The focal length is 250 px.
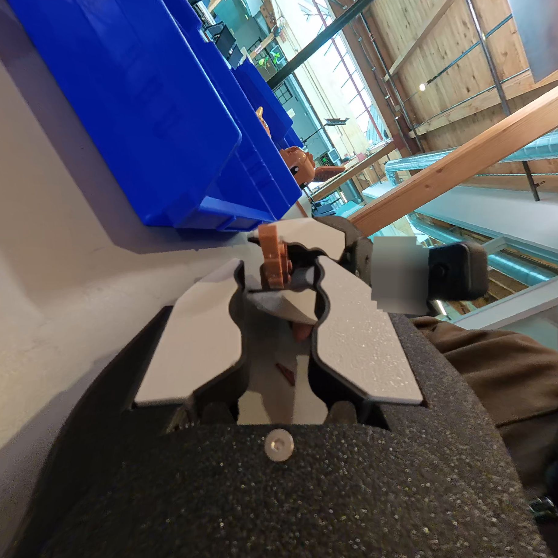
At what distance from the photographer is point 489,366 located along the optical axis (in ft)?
1.08

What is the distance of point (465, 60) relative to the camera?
3.30 m

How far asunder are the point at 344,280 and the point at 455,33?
16.574 feet

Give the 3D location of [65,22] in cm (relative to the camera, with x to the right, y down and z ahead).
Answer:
(-14.7, -17.7, 17.0)

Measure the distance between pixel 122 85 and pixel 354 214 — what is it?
1770mm

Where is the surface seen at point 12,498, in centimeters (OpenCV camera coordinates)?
(-8.2, 6.8, 7.7)

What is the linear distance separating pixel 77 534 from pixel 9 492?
6.9cm

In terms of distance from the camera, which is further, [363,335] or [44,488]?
[363,335]

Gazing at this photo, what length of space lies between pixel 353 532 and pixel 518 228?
3748 millimetres

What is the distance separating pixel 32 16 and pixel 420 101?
6.25 metres

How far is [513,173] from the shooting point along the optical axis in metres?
3.57

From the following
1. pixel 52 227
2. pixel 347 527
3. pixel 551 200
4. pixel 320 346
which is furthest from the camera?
pixel 551 200

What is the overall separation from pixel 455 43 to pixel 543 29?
2.75 meters

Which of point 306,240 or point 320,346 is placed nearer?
point 320,346

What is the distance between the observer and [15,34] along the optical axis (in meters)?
0.18

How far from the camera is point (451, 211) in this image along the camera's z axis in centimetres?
398.1

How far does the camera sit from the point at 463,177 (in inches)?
60.98

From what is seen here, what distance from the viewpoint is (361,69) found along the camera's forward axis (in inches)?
190.72

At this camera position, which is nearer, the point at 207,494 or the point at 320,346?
the point at 207,494

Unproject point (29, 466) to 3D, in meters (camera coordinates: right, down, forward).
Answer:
(-0.083, 0.063, 0.083)

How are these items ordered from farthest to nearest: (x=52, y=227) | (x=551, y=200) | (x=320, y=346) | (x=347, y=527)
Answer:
(x=551, y=200) > (x=52, y=227) > (x=320, y=346) > (x=347, y=527)

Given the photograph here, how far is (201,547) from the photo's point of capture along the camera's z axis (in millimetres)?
38

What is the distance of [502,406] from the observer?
0.938ft
